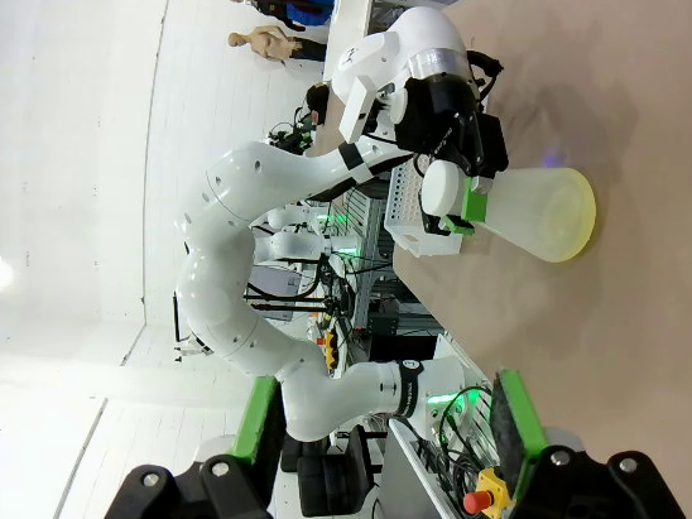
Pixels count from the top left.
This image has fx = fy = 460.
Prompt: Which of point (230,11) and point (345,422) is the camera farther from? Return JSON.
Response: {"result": "point (230,11)"}

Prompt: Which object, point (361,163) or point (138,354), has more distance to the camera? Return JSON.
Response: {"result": "point (138,354)"}

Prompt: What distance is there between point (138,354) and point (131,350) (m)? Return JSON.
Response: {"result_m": 0.09}

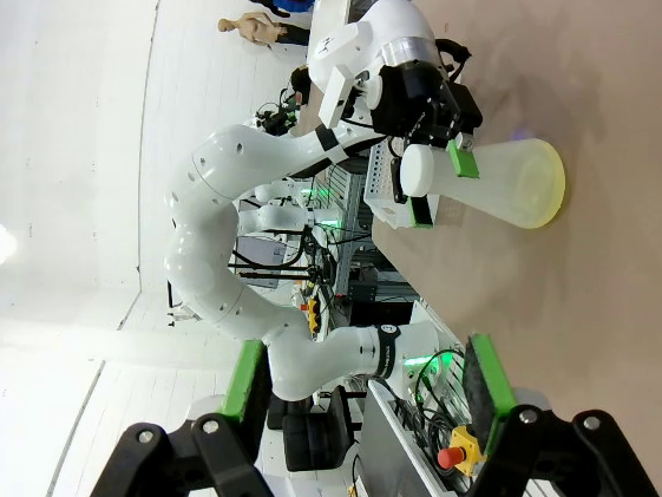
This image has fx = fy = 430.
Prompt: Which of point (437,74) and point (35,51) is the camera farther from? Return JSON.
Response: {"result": "point (35,51)"}

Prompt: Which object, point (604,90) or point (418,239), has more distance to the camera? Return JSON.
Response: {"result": "point (418,239)"}

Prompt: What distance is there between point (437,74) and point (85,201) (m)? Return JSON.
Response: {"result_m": 4.13}

